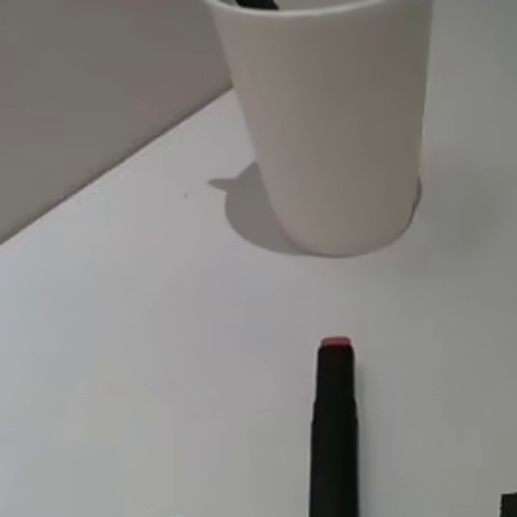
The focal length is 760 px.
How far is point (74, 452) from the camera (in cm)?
26.6
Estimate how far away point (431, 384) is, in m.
0.277
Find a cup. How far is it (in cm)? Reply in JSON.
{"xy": [330, 68], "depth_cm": 26.2}
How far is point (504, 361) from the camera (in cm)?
28.1
